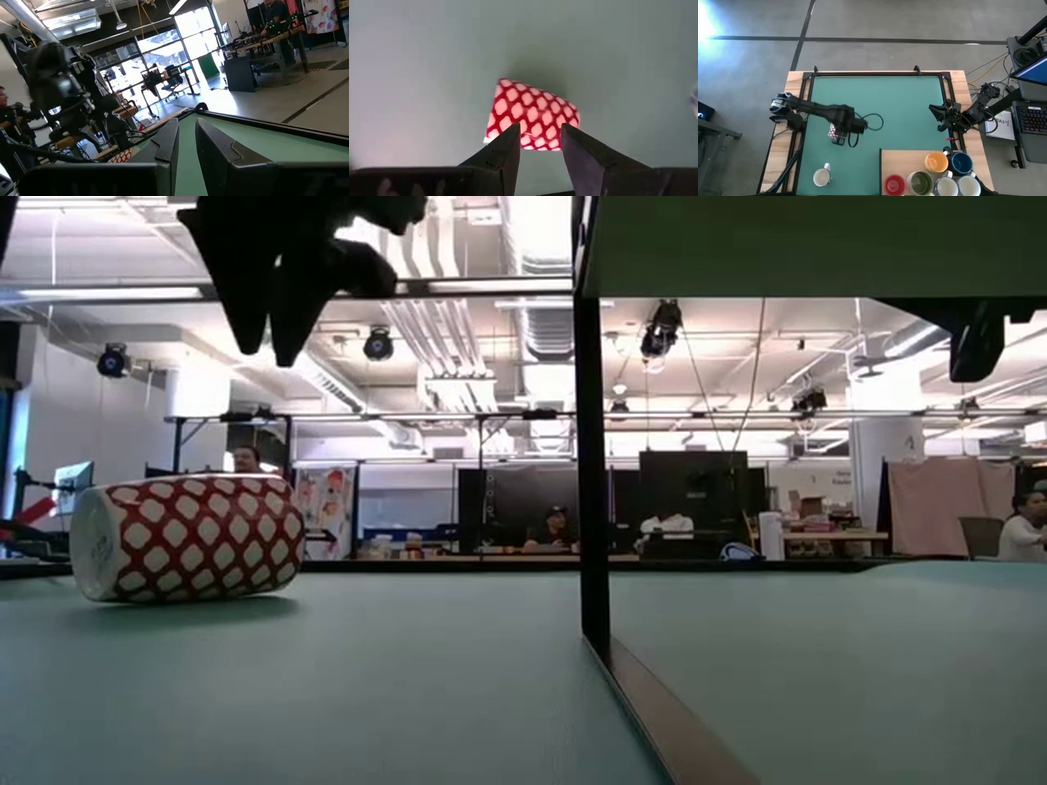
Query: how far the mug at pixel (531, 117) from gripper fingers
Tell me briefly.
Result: Close to 8.1 cm.
